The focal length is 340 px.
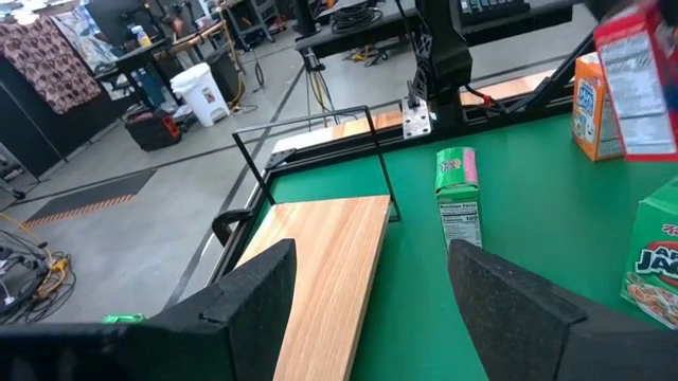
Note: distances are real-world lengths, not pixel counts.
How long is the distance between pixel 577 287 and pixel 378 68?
3.663 meters

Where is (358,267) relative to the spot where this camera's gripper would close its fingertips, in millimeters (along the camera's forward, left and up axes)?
(282, -9, -65)

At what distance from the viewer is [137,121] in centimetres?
374.4

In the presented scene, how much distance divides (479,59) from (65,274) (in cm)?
370.6

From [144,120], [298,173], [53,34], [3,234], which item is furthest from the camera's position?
[53,34]

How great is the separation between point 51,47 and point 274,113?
11.635 feet

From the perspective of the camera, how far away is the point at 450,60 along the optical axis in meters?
0.520

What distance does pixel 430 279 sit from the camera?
0.399m

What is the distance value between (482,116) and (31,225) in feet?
14.288

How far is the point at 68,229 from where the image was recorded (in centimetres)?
302.6

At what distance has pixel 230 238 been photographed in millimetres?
573

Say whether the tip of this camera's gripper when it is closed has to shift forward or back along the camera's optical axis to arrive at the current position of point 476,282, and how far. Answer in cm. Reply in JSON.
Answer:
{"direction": "back", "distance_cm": 2.2}

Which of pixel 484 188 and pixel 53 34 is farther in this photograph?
pixel 53 34

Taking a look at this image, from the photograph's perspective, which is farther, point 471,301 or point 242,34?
point 242,34

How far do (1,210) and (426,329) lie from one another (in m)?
5.475

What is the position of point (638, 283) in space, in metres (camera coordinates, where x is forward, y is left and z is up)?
(0.288, -0.251, -0.076)

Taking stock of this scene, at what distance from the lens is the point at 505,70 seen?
2.688 meters

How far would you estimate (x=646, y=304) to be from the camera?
0.952 feet

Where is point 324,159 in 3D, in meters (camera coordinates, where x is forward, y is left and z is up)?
(0.681, 0.034, 0.068)

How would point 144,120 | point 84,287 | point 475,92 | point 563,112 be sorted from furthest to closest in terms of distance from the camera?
point 144,120 → point 84,287 → point 475,92 → point 563,112

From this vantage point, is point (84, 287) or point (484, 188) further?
point (84, 287)

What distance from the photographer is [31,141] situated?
4.343 m

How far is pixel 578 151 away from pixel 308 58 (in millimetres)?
836

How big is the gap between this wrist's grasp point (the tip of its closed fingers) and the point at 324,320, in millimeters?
267

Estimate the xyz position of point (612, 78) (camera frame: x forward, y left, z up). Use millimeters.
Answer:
(274, -219, 93)

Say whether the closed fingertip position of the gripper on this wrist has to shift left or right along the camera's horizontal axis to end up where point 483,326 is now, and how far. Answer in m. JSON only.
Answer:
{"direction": "right", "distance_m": 0.025}

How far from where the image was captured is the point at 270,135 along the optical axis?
317.2 cm
